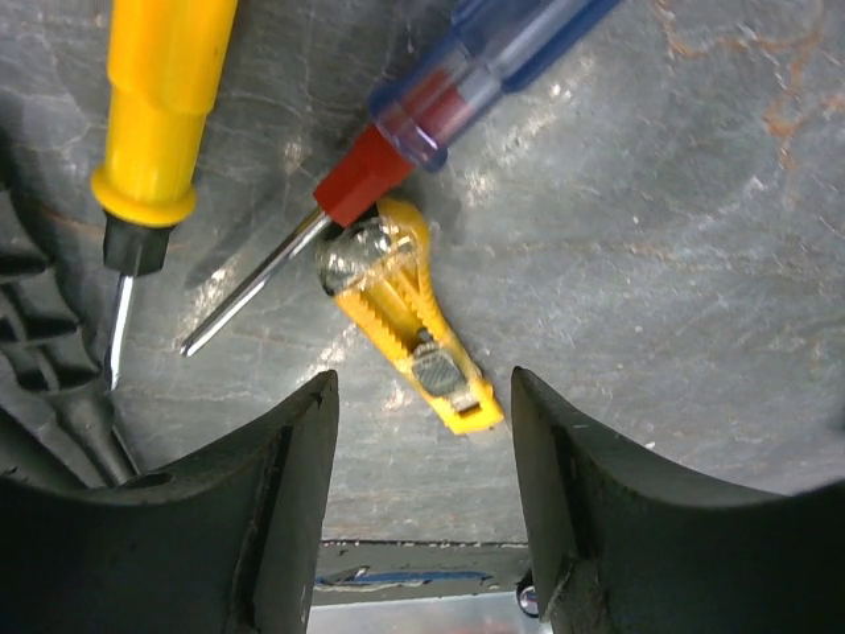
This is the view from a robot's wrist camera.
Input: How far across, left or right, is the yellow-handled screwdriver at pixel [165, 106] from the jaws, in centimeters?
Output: 4 cm to the left
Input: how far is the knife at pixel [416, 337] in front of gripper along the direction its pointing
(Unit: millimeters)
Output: around 22 mm
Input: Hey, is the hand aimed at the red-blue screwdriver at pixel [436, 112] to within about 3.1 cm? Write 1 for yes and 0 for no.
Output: 0
